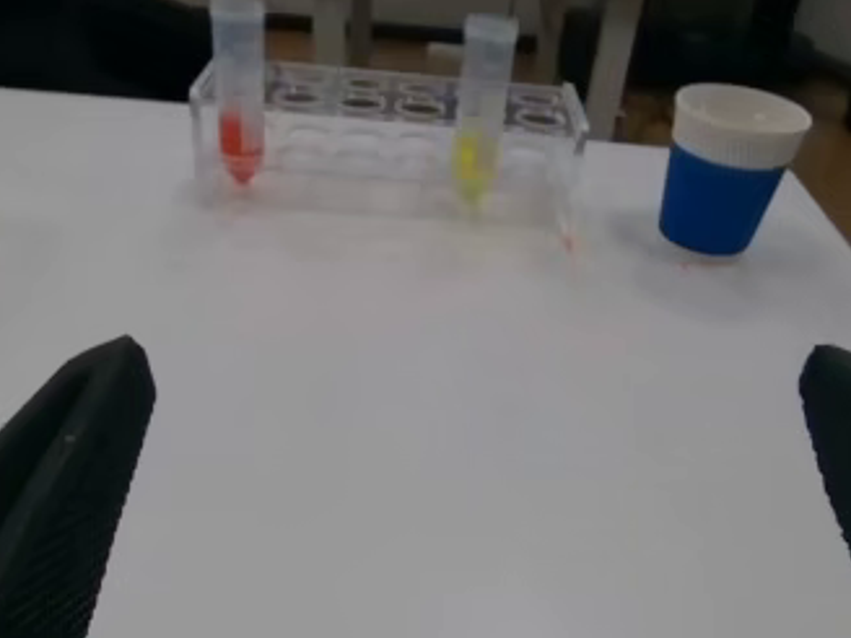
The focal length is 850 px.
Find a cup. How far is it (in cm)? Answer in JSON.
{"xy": [740, 125], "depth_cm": 47.0}
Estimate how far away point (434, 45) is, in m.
3.289
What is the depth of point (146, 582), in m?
0.312
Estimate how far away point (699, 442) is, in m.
0.398
